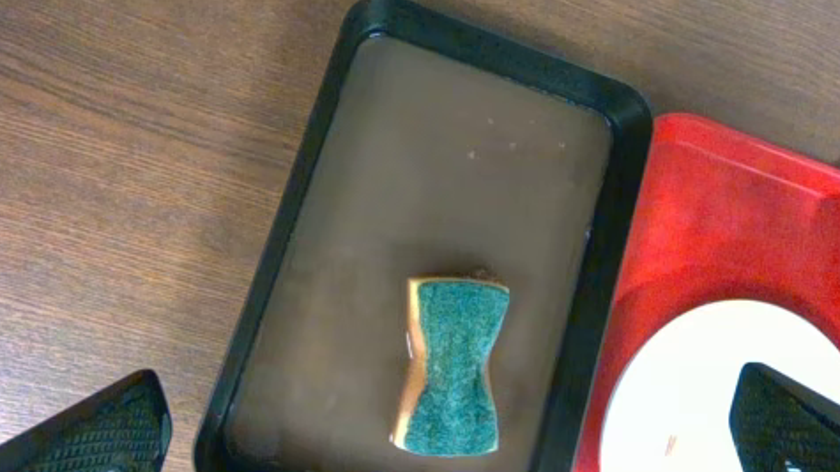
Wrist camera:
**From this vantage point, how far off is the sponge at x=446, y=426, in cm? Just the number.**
29.9

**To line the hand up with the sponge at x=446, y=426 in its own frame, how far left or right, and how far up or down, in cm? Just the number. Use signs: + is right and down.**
(-0.4, 16.8)

